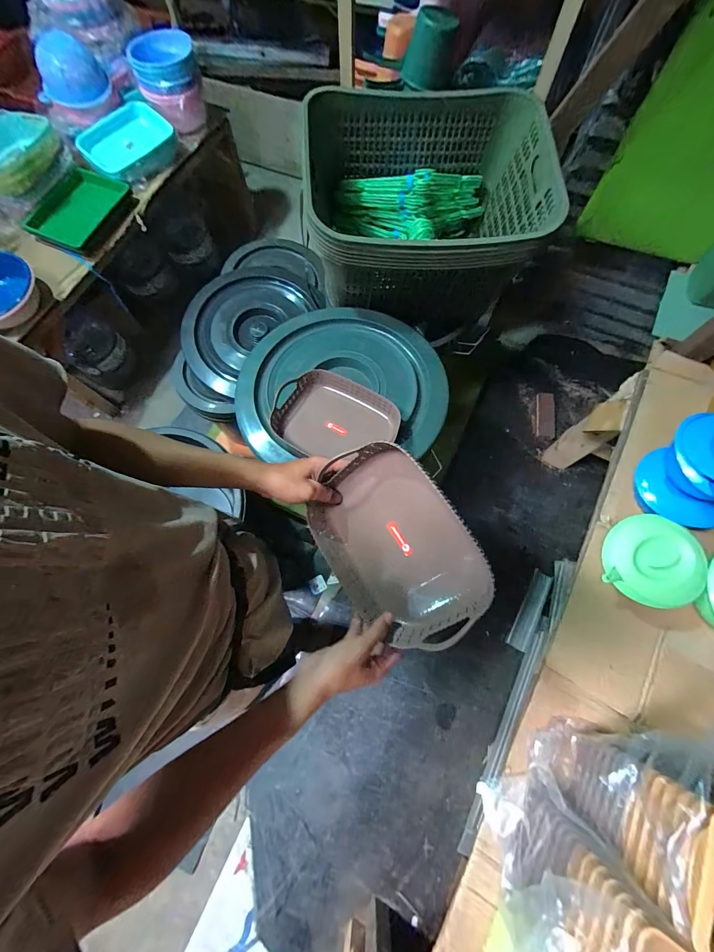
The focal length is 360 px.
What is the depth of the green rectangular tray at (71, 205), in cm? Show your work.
Edge pixels: (103, 175), (50, 244)
Physical size ~ 28.3 cm
Apparent size = sqrt((103 - 50)**2 + (244 - 175)**2) = 87 px
Distance from the camera = focal length * physical size / apparent size = 360 * 28.3 / 87 = 117.1 cm
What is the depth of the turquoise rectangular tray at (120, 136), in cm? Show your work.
Edge pixels: (94, 169), (168, 121)
Physical size ~ 30.4 cm
Apparent size = sqrt((168 - 94)**2 + (169 - 121)**2) = 88 px
Distance from the camera = focal length * physical size / apparent size = 360 * 30.4 / 88 = 124.4 cm
